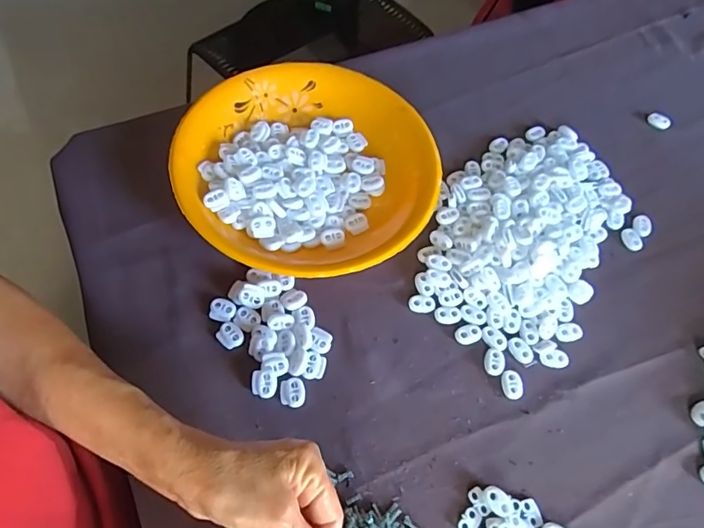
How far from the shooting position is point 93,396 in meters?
0.266

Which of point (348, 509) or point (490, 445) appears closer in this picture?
point (348, 509)

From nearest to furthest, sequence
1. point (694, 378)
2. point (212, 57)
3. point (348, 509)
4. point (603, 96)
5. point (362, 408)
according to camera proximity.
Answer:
point (348, 509)
point (362, 408)
point (694, 378)
point (603, 96)
point (212, 57)

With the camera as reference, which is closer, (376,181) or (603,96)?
(376,181)

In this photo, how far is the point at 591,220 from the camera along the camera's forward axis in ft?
1.599

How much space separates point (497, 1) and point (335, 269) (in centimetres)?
75.1

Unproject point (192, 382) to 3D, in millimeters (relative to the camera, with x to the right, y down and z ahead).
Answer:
(-127, 94, 368)

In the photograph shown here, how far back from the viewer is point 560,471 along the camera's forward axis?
0.379 metres

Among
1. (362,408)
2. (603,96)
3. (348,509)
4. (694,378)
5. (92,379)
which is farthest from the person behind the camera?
(603,96)

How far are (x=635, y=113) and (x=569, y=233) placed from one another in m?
0.221

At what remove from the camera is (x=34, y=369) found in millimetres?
269

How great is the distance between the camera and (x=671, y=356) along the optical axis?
0.439 metres

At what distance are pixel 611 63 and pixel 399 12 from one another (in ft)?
1.492

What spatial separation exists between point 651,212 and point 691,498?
0.263 metres

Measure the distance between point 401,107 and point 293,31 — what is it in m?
0.476

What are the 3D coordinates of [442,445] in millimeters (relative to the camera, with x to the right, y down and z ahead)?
(67, 138, 374)

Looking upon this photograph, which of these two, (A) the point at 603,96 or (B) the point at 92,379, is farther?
(A) the point at 603,96

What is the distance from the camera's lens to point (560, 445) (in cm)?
38.9

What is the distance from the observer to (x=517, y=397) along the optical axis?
40.0cm

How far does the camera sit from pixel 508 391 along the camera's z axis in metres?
0.400

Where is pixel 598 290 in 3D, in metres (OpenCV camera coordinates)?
(0.219, 0.024, 0.456)

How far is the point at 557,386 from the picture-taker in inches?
16.15

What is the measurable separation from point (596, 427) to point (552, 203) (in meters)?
0.205
